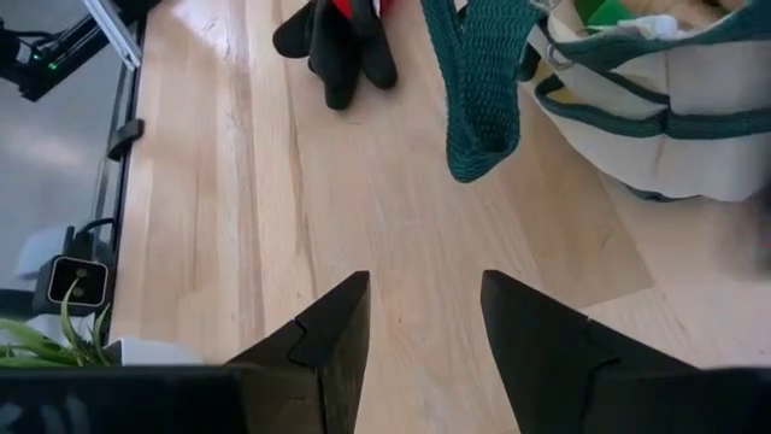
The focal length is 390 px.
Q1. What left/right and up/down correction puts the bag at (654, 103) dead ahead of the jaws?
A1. Right by 2.7 inches / up by 1.9 inches

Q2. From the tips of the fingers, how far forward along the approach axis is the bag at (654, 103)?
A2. Approx. 0.9 inches

